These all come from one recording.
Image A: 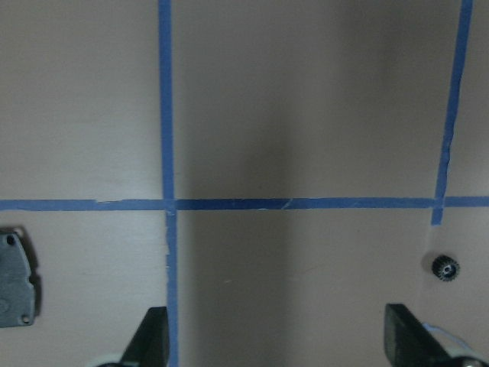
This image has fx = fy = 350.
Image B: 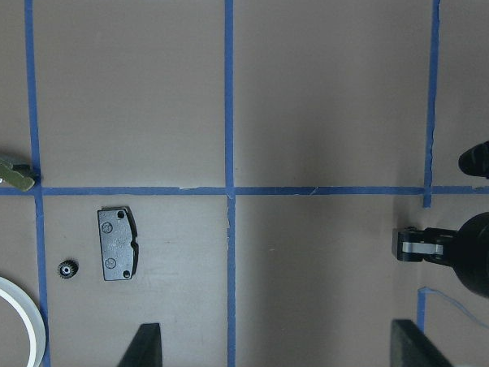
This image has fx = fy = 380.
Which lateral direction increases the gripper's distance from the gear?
right

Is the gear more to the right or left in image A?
right

